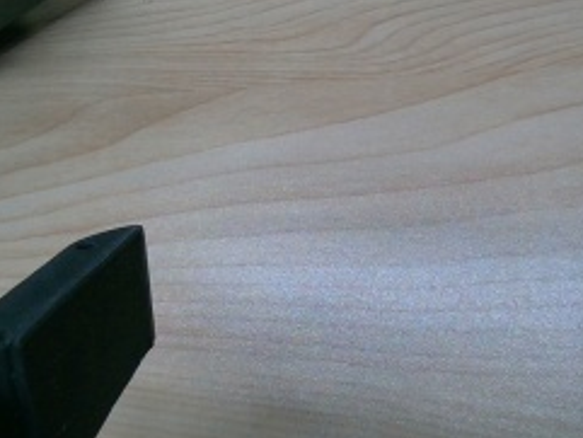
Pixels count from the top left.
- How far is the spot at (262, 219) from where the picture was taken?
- 0.111 meters
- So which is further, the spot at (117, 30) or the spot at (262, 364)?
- The spot at (117, 30)
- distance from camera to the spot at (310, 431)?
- 0.086 meters
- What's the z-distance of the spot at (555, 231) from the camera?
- 0.090 meters
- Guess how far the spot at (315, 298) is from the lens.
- 0.098 meters
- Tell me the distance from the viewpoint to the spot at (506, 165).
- 0.100 meters
